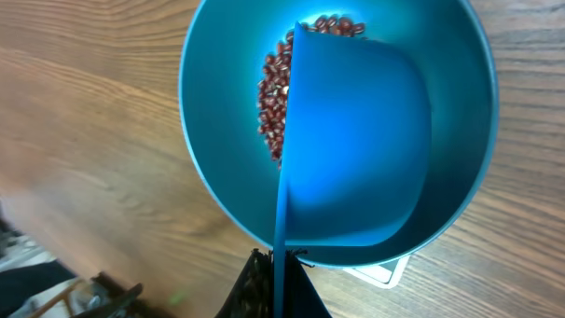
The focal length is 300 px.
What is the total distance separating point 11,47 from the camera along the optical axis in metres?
0.482

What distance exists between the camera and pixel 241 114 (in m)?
0.222

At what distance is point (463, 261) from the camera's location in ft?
0.767

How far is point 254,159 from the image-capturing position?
225mm

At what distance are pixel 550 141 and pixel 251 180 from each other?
0.194 meters

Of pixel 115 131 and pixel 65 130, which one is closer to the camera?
pixel 115 131

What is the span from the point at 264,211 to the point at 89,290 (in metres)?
0.525

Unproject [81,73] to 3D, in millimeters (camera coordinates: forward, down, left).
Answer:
(408, -117, 275)

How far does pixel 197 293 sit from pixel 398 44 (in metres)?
0.400

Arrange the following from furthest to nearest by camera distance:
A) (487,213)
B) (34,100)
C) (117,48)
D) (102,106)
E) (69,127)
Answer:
1. (34,100)
2. (69,127)
3. (102,106)
4. (117,48)
5. (487,213)

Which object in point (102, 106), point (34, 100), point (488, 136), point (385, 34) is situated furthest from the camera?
point (34, 100)

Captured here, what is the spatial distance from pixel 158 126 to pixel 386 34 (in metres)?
0.281

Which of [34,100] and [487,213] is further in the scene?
[34,100]

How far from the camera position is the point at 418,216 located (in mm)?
151

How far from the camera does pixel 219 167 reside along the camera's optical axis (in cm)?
20.7

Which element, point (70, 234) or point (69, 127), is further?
point (70, 234)

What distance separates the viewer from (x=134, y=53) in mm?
346

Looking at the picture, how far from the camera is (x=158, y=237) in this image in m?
0.428

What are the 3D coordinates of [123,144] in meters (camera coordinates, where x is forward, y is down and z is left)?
(0.407, -0.020, 0.216)

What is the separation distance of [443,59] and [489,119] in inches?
1.85

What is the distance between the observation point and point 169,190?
38.7 cm

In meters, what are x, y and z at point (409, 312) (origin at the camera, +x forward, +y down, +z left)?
(0.269, 0.137, -0.114)

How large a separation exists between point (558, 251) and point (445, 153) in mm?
131
